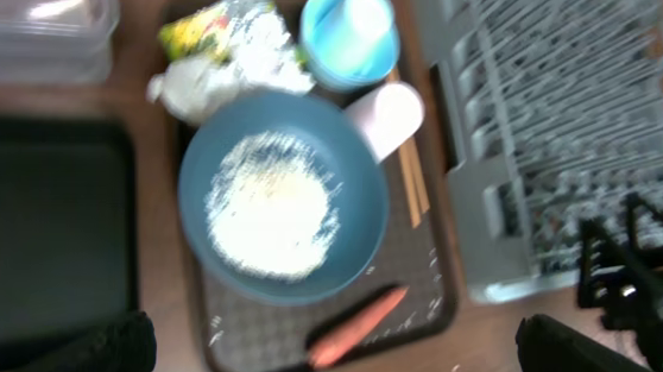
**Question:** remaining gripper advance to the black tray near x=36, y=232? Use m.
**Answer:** 0.193 meters

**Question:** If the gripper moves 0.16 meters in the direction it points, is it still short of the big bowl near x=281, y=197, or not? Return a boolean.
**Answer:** true

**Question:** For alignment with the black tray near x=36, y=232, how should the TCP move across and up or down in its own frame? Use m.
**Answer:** left: 0.243 meters; down: 0.089 meters

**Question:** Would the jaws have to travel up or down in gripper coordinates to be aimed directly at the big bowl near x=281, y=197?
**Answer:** down

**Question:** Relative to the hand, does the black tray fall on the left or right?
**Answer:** left

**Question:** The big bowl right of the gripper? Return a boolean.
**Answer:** false

